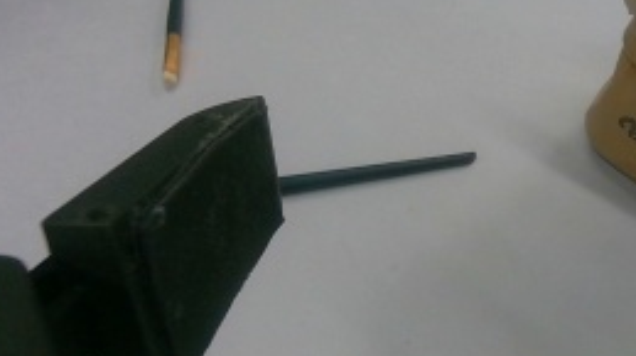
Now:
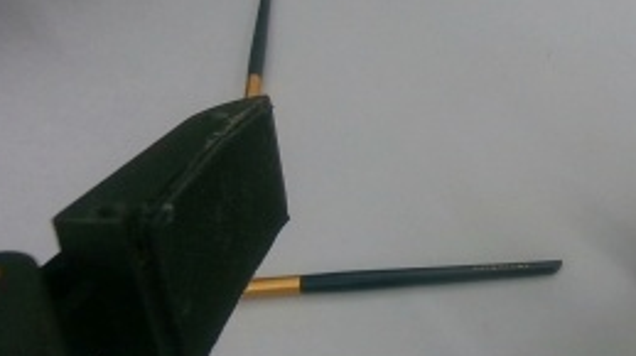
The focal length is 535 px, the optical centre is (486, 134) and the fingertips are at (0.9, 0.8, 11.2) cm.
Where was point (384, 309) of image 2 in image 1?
[318, 206]
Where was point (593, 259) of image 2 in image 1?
[501, 148]
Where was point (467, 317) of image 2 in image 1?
[395, 204]
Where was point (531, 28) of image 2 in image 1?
out of view
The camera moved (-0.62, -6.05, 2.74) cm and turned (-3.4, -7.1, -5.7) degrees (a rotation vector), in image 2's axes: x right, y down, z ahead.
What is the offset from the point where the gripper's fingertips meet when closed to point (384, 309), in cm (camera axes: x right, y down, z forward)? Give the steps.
Match in image 1: (318, 206)
Lens distortion: small
With the camera's turn undone = (318, 206) rotated by (3.4, 7.1, 5.7) degrees = (385, 159)
Disparity in y = 159 − 309 = -150 px
Pixels from centre = 159 − 134 = 25 px
Depth = (focal length × move down − pixels from centre × move ahead) / disparity = (535 × (-6.05) − 25 × 2.74) / (-150) = (-3236.75 − 68.5) / (-150) = -3305.25 / (-150) = 22.0 cm
Right of the camera = (x − centre x) × depth / focal length = (384 − 486) × 22.0 / 535 = -4.2 cm
Down from the camera = (y − centre y) × depth / focal length = (309 − 134) × 22.0 / 535 = 7.2 cm
Offset = (right, down, depth) − fingertips = (-4.2, 7.2, 22.0) − (0.9, 0.8, 11.2) = (-5.1, 6.4, 10.8) cm
Between the fingers? no
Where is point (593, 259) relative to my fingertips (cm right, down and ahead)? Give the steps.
Match in image 1: (501, 148)
Lens distortion: small
With the camera's turn undone = (501, 148) rotated by (3.4, 7.1, 5.7) degrees = (568, 121)
Disparity in y = 121 − 259 = -138 px
Pixels from centre = 121 − 134 = -13 px
Depth = (focal length × move down − pixels from centre × move ahead) / disparity = (535 × (-6.05) − (-13) × 2.74) / (-138) = (-3236.75 − (-35.62)) / (-138) = -3201.13 / (-138) = 23.2 cm
Right of the camera = (x − centre x) × depth / focal length = (593 − 486) × 23.2 / 535 = 4.6 cm
Down from the camera = (y − centre y) × depth / focal length = (259 − 134) × 23.2 / 535 = 5.4 cm
Offset = (right, down, depth) − fingertips = (4.6, 5.4, 23.2) − (0.9, 0.8, 11.2) = (3.7, 4.6, 12.0) cm
Between the fingers? no
